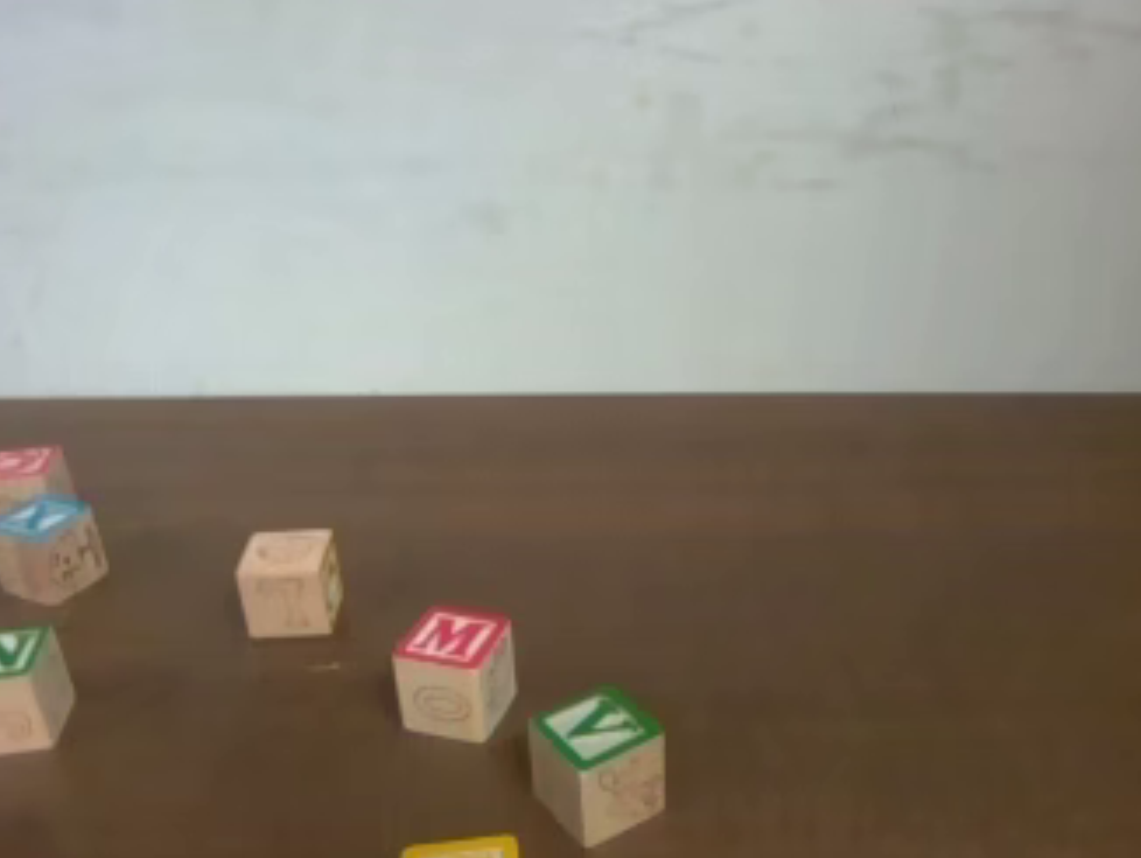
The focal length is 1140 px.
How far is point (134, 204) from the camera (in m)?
0.578
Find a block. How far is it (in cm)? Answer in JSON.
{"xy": [449, 656], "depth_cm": 36.8}
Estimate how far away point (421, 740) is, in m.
0.379
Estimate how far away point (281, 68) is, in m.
0.546
